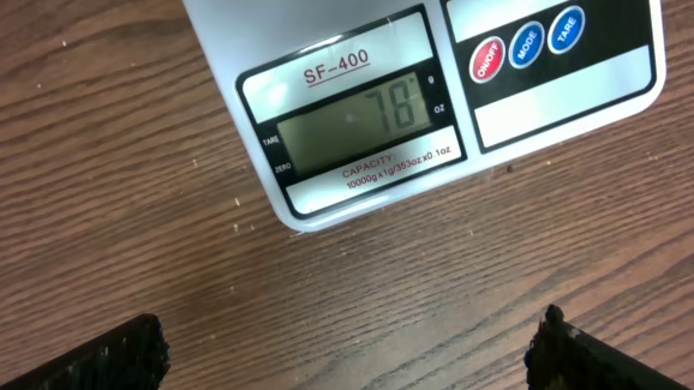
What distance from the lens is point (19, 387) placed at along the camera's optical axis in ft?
0.201

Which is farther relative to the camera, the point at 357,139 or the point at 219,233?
the point at 219,233

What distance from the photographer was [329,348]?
0.173 meters

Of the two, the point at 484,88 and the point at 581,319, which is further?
the point at 581,319

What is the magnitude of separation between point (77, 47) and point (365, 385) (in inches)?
7.22

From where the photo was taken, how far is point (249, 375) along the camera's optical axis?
0.175 m

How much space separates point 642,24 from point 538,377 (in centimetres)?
12.5

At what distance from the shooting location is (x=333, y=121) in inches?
5.43

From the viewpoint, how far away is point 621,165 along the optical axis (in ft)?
0.523

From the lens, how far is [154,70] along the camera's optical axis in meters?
0.152

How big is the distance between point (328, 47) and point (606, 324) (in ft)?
0.558

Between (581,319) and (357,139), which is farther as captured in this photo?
(581,319)

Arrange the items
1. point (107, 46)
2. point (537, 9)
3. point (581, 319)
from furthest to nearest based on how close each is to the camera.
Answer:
point (581, 319) → point (107, 46) → point (537, 9)

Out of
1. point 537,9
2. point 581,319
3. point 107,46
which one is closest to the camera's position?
point 537,9

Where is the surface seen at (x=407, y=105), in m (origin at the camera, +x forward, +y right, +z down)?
(0.137, 0.021, -0.032)

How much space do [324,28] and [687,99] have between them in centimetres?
14.9

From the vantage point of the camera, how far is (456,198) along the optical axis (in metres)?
0.162

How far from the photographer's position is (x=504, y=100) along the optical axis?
13.8cm

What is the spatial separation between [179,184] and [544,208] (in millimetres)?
152

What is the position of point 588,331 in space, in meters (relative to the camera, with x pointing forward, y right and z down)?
(0.172, 0.110, 0.062)

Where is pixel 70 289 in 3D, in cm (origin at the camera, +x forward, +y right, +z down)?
(16.7, -11.8, 4.1)

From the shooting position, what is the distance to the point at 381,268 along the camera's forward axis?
16.7cm

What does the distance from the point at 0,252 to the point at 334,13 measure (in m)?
0.167
